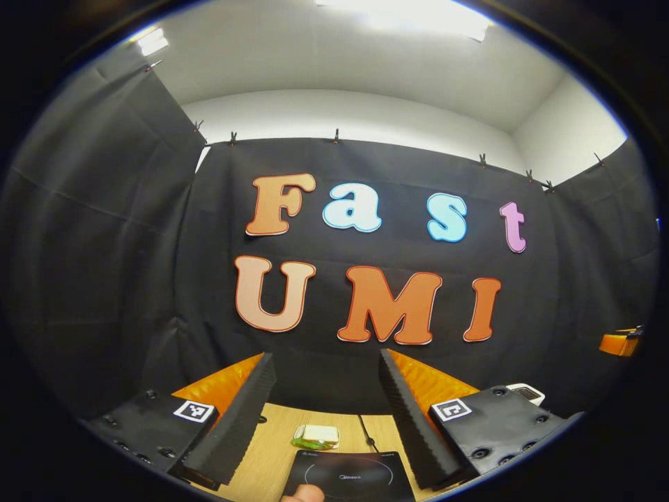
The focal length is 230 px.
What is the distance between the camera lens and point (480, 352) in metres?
0.654

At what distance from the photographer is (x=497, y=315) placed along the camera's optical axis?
2.229ft

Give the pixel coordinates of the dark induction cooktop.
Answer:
(350,475)

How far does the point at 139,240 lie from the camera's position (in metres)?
0.548

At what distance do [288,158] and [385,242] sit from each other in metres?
0.691

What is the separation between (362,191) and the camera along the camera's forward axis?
35.92 inches

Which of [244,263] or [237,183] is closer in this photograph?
[244,263]

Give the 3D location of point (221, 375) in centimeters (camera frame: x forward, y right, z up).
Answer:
(9.7, -6.4, -8.2)

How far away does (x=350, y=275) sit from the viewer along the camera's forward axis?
0.776m

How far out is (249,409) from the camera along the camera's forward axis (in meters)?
0.079

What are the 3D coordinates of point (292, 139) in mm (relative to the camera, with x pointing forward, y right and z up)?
(1110, -231, 728)

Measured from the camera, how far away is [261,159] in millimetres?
1052

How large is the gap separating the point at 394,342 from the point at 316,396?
382mm

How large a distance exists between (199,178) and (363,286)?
3.319 ft

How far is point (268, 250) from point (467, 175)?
104.0 cm

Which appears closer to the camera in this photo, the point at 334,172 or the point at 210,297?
the point at 210,297

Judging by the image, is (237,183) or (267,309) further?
(237,183)

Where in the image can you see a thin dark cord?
(368, 438)

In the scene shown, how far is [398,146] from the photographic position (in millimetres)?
1033
